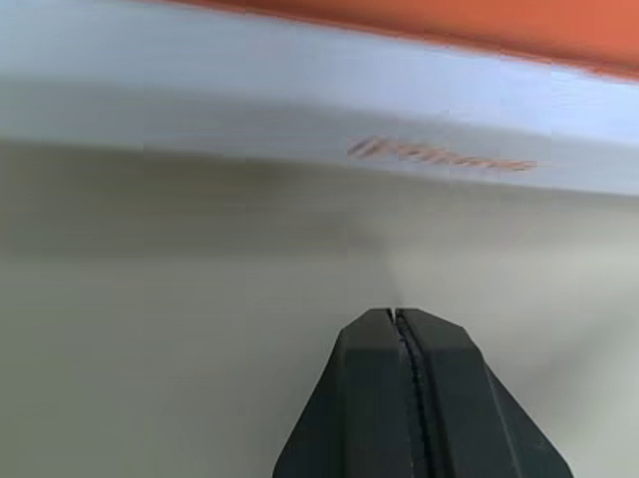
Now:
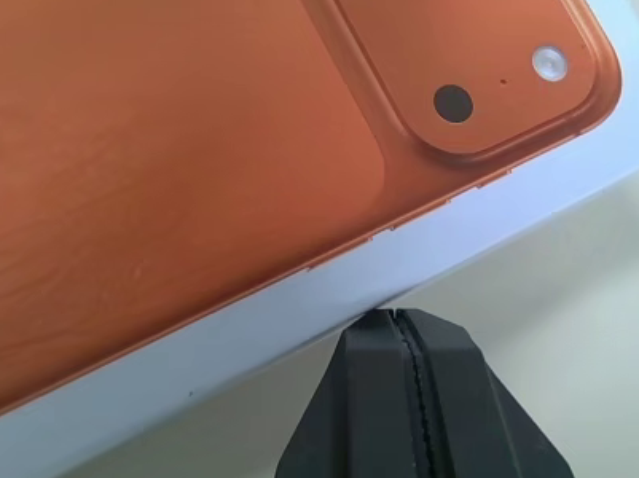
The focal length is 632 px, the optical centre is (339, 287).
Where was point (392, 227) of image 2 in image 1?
moved
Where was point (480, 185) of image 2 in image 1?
moved
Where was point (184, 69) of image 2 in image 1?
out of view
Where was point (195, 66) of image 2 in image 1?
out of view
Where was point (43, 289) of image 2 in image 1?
out of view
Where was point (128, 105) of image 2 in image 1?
out of view
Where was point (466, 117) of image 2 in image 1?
moved
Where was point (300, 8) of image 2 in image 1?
out of view
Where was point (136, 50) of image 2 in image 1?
out of view
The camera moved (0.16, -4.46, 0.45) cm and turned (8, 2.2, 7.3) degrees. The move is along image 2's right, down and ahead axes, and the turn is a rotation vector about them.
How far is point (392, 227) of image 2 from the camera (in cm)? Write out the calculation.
Same point in image 1: it moved, so can't triangulate
Estimated depth ≈ 9.5 cm
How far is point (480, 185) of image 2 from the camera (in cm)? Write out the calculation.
Same point in image 1: it moved, so can't triangulate
Estimated depth ≈ 10.0 cm
